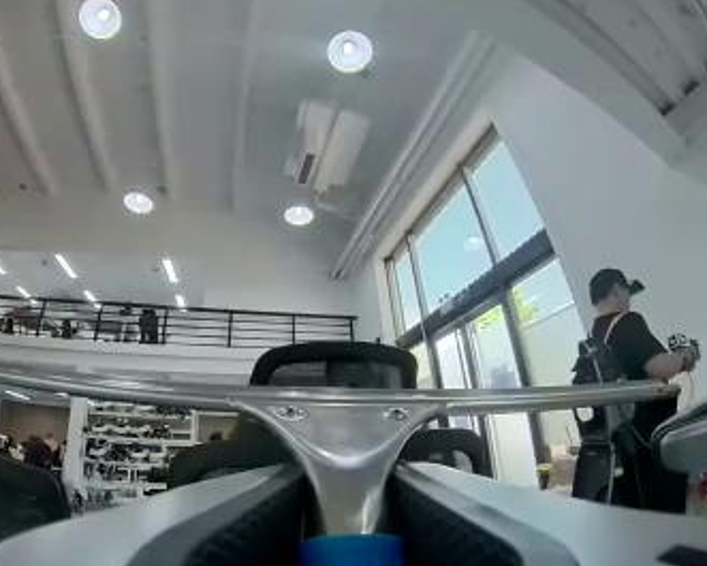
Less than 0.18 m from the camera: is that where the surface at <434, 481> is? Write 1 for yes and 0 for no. 1
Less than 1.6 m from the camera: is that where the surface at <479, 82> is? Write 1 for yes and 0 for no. 0
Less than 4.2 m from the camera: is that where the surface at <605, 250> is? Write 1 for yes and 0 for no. 1
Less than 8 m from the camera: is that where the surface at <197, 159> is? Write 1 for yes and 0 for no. 1
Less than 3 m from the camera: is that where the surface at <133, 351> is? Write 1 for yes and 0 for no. 0
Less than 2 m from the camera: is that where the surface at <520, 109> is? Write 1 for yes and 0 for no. 0
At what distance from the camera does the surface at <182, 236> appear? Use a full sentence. From where the picture was taken, the surface at <182, 236> is about 5.67 m away.
